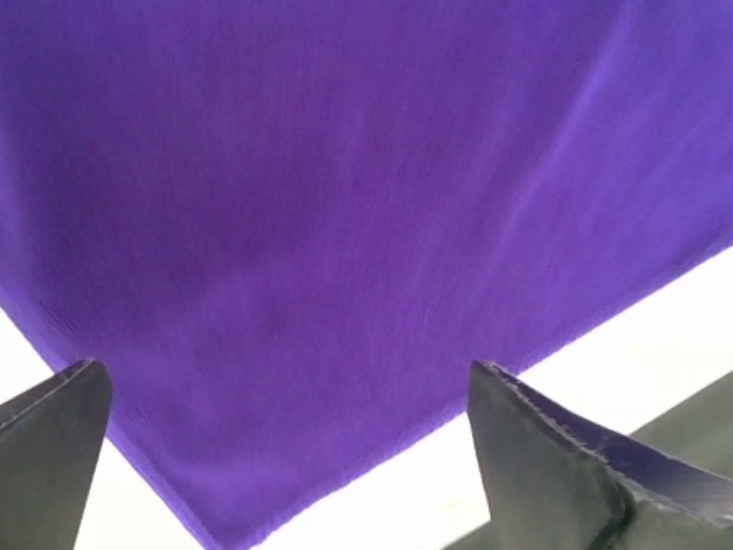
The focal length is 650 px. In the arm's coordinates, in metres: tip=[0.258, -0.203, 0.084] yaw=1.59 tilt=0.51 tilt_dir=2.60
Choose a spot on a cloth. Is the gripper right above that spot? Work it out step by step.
Cloth: at (286, 141)
Going straight down, the gripper lands at: (233, 261)
Offset right in the picture ≈ 0.018 m
Offset up in the picture ≈ 0.039 m
Picture right, in the arm's axes = (cos(yaw), sin(yaw)) = (cos(1.59), sin(1.59)) = (-0.019, 1.000)
Picture up, in the arm's axes = (-sin(yaw), cos(yaw)) = (-1.000, -0.019)
Move = offset right · picture right + offset up · picture up = 0.018 · (-0.019, 1.000) + 0.039 · (-1.000, -0.019) = (-0.039, 0.017) m
New position = tip + move = (0.258, -0.203) + (-0.039, 0.017) = (0.219, -0.186) m
Distance to move = √((-0.039)² + 0.017²) = 0.043 m
Lined up (within 0.02 m)? 0.043 ≥ 0.02, so no
